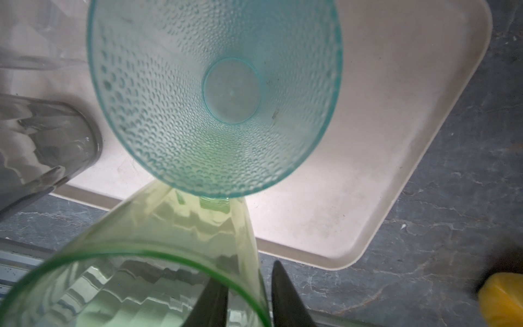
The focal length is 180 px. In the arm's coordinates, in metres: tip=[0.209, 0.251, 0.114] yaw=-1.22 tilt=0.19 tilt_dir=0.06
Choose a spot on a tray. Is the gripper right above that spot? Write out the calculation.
Tray: pixel (414, 44)
Going straight down, the gripper lands at: (248, 185)
Offset right in the image: about 0.150 m
Offset up in the image: about 0.126 m
Image right, in the arm's axes = (cos(yaw), sin(yaw)) = (cos(-1.22), sin(-1.22)) = (0.344, -0.939)
Image up, in the arm's axes = (-sin(yaw), cos(yaw)) = (0.939, 0.344)
Move = offset right * image right + offset up * image up = 0.150 * (0.344, -0.939) + 0.126 * (0.939, 0.344) = (0.170, -0.098) m
New position = tip + move = (0.209, 0.251) + (0.170, -0.098) = (0.379, 0.153) m
Length of the move = sqrt(0.170^2 + (-0.098)^2) = 0.196 m
Lined up (within 0.02 m)? 0.196 >= 0.02, so no
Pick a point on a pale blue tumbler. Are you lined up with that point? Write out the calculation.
Pale blue tumbler: pixel (216, 77)
Going straight down, the gripper lands at: (248, 185)
Offset right in the image: about -0.028 m
Offset up in the image: about 0.099 m
Image right, in the arm's axes = (cos(yaw), sin(yaw)) = (cos(-1.22), sin(-1.22)) = (0.344, -0.939)
Image up, in the arm's axes = (-sin(yaw), cos(yaw)) = (0.939, 0.344)
Move = offset right * image right + offset up * image up = -0.028 * (0.344, -0.939) + 0.099 * (0.939, 0.344) = (0.083, 0.060) m
New position = tip + move = (0.209, 0.251) + (0.083, 0.060) = (0.292, 0.311) m
Length of the move = sqrt(0.083^2 + 0.060^2) = 0.102 m
Lined up (within 0.02 m)? 0.102 >= 0.02, so no
